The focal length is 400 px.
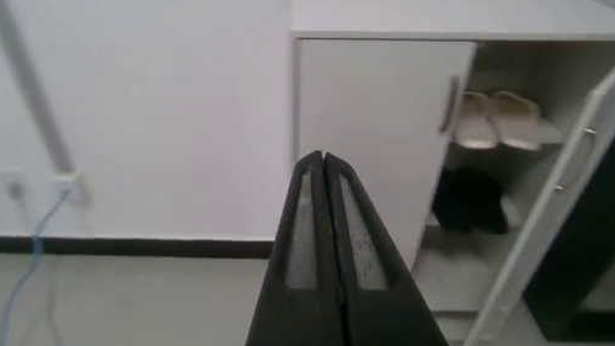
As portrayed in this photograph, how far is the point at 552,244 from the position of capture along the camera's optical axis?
111.3 centimetres

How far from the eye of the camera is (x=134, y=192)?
1.189 m

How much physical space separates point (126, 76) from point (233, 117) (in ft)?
0.912

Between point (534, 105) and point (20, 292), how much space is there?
1514 mm

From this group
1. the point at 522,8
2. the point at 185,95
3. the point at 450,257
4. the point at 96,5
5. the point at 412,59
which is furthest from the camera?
the point at 450,257

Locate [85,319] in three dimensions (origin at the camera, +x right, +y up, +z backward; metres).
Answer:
(-0.665, -0.438, -1.155)

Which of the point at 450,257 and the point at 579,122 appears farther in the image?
the point at 450,257

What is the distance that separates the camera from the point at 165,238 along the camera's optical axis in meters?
1.308

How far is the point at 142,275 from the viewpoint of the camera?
1.281m

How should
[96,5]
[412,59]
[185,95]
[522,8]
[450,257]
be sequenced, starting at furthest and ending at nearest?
1. [450,257]
2. [185,95]
3. [96,5]
4. [522,8]
5. [412,59]

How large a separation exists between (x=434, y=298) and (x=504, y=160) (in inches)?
16.22

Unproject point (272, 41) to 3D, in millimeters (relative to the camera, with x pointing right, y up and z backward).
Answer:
(-83, 305, -939)

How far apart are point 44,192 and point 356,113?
1.011m

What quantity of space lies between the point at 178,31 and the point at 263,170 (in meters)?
0.434

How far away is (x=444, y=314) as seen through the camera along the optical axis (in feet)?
3.780

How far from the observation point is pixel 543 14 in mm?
718

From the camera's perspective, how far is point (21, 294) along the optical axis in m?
1.202

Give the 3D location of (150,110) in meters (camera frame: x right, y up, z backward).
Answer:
(-0.408, 0.162, -1.028)

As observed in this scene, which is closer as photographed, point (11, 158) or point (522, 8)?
point (522, 8)

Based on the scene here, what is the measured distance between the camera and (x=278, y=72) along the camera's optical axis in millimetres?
977

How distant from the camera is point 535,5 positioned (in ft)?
2.516

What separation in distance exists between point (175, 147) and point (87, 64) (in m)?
0.292

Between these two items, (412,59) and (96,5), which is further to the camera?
(96,5)
